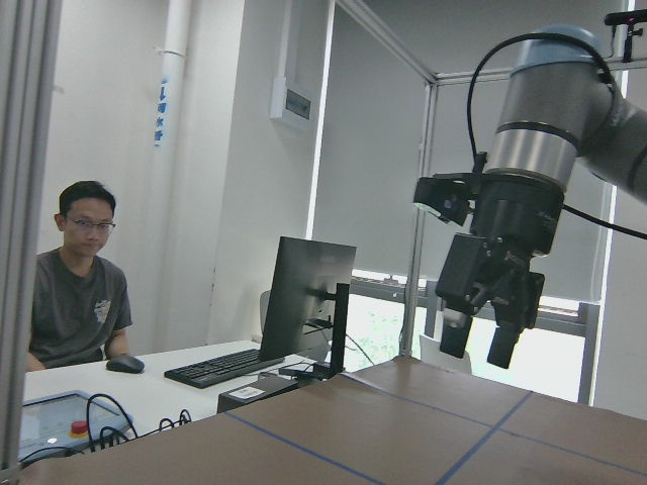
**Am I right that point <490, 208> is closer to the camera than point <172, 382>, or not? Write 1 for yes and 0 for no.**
1

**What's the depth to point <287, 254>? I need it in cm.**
About 116.7 centimetres

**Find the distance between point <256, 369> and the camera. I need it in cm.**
About 148.5 centimetres

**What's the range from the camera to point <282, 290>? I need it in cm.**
About 117.2 centimetres

